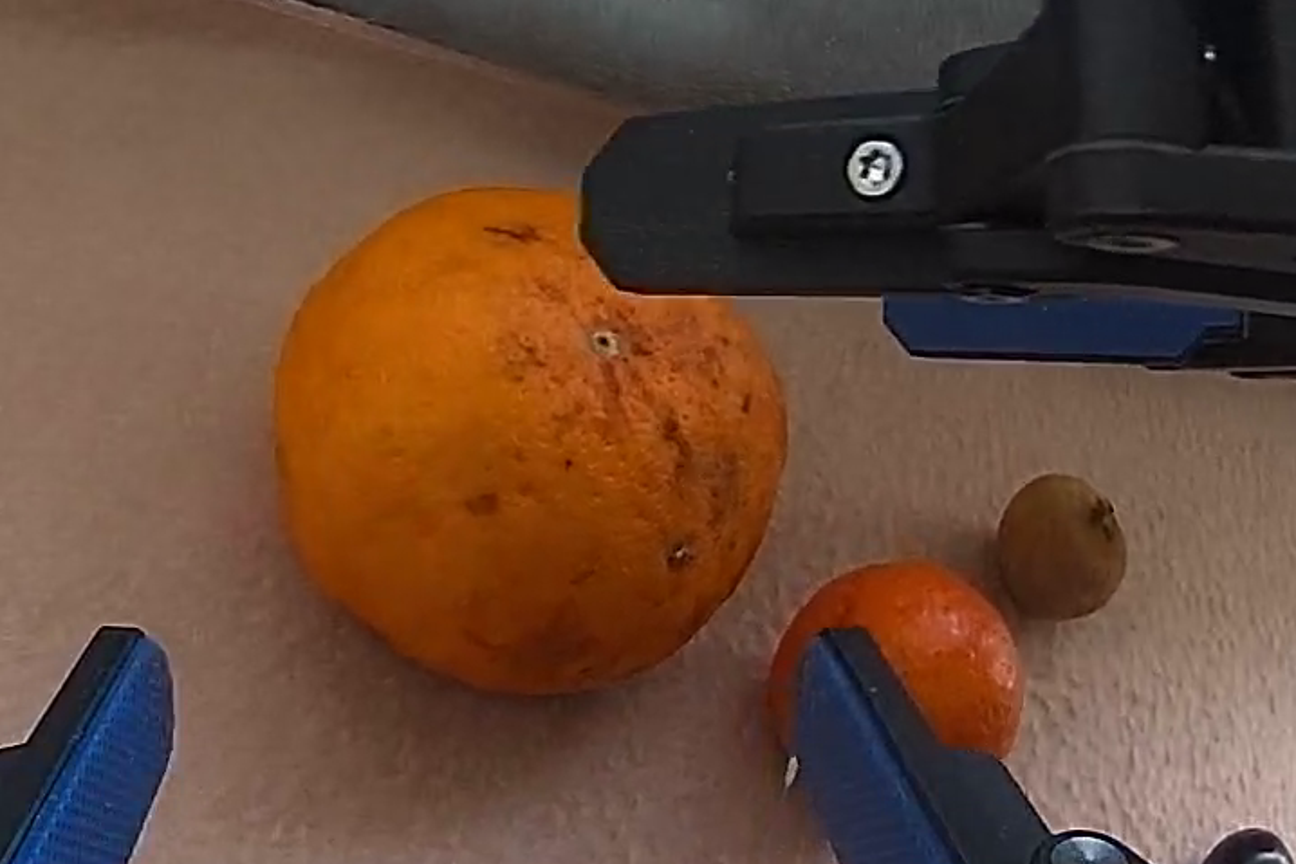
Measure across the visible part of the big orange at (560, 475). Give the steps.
True size ≈ 6.9 cm
Edge pixels: (306, 299), (730, 593)
Size in pixels = sqrt((730 - 306)^2 + (593 - 299)^2) = 516 px
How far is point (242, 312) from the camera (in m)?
0.186
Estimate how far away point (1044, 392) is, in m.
0.242
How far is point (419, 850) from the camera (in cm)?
14.2
